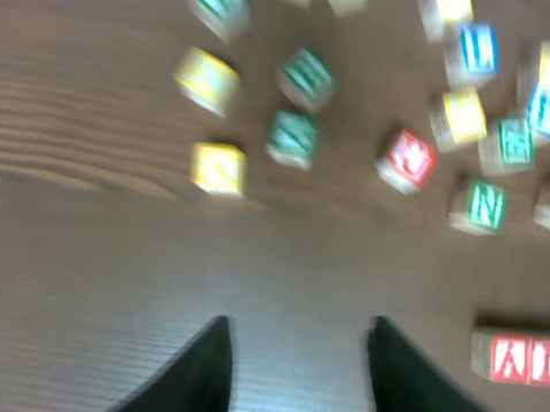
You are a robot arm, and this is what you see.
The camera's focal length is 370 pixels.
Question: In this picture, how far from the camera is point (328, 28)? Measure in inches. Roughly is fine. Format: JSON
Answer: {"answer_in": 13}

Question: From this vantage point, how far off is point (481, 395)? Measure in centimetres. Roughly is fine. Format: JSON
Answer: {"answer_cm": 29}

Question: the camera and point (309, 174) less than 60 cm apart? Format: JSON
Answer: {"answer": true}

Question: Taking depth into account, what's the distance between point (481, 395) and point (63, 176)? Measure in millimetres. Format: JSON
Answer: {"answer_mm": 382}

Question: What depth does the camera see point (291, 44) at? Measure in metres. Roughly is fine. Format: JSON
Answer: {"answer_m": 0.32}

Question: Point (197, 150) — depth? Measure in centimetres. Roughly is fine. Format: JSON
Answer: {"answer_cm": 31}

